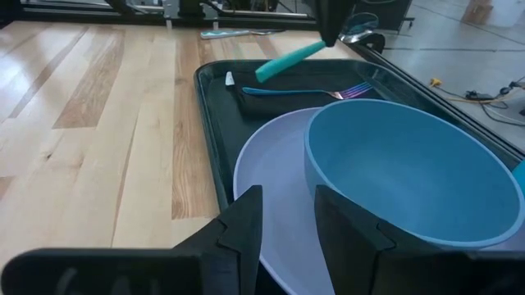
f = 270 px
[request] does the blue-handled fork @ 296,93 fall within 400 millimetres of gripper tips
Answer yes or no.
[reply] Yes.
